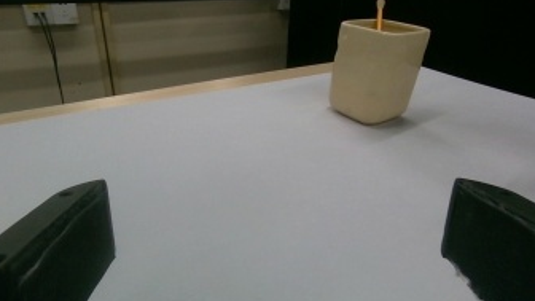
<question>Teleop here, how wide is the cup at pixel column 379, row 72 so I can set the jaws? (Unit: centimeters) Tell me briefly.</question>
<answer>The physical width of the cup at pixel column 379, row 72 comes out to 9.5 centimetres.</answer>
